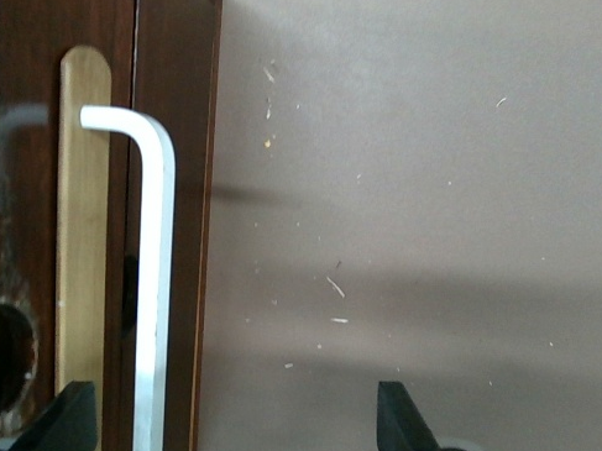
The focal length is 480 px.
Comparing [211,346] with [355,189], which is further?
[211,346]

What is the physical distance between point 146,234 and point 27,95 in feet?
0.183

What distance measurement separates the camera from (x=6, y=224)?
0.431 ft

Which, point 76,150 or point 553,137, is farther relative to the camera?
point 553,137

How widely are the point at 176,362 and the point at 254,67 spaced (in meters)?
0.191

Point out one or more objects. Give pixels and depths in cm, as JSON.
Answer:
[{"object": "drawer", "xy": [171, 162], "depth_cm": 16.5}, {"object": "pale wooden strip", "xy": [82, 236], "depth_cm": 16.4}, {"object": "white bar handle", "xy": [152, 323], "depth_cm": 16.3}, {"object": "bare brown table", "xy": [435, 162], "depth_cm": 29.6}]

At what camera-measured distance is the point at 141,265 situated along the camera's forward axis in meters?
0.161

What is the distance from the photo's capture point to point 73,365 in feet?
0.544

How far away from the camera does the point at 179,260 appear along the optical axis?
0.279 meters

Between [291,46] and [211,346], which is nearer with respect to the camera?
[291,46]

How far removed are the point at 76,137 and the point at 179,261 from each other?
13.4 centimetres

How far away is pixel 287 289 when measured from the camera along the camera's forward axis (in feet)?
1.044

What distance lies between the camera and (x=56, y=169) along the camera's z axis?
151mm

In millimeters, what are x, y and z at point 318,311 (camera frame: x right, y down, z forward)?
(11, 57, 317)

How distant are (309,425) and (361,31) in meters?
0.259

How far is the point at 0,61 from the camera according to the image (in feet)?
0.401

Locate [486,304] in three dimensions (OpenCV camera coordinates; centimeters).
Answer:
(11.3, 4.8, 30.2)

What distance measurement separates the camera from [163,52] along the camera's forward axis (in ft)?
0.738
